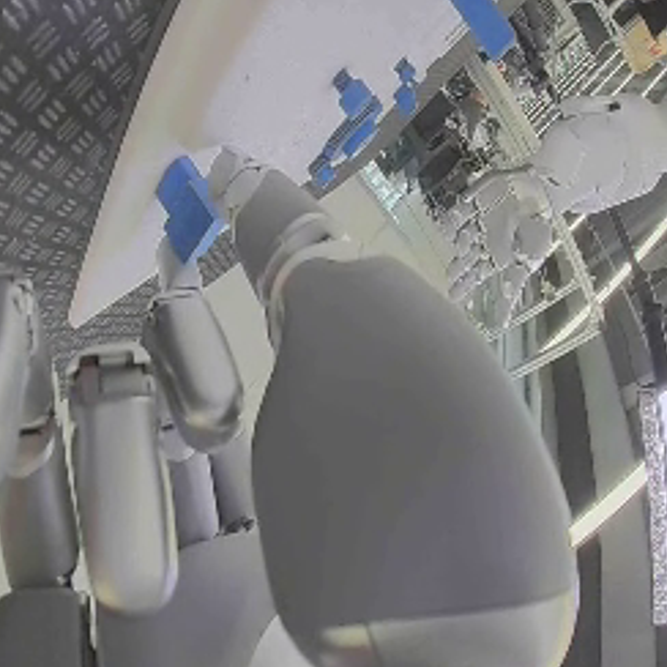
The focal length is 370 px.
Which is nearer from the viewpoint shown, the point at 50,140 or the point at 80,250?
the point at 50,140

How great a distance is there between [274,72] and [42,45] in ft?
0.207

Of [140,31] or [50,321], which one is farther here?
[50,321]

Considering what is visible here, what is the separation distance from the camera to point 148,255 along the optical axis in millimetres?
170

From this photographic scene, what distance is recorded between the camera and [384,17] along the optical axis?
0.402 ft

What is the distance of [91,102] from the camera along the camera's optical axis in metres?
0.072

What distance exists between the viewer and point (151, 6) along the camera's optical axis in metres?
0.064

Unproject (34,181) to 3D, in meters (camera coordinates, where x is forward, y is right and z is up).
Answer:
(0.074, -0.079, 0.032)

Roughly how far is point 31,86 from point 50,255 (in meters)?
0.067

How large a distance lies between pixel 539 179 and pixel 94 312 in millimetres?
440

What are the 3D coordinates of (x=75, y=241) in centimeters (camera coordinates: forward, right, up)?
(11.3, -9.4, 2.7)

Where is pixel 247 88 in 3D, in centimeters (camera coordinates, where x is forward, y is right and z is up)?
(9.1, -2.3, 5.4)

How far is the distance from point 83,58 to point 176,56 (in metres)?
0.024

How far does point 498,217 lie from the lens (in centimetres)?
41.4

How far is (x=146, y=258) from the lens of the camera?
169 mm

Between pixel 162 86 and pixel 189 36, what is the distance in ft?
0.047

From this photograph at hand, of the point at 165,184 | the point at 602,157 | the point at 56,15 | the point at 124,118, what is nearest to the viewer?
the point at 56,15

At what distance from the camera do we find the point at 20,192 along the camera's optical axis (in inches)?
2.83

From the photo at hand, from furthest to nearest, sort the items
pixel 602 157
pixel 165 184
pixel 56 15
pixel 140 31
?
pixel 602 157 > pixel 165 184 > pixel 140 31 > pixel 56 15

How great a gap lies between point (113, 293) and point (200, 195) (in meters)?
0.091

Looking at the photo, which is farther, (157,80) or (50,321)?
(50,321)

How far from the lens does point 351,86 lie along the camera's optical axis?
0.439 ft

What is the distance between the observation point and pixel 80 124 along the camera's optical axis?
75 millimetres
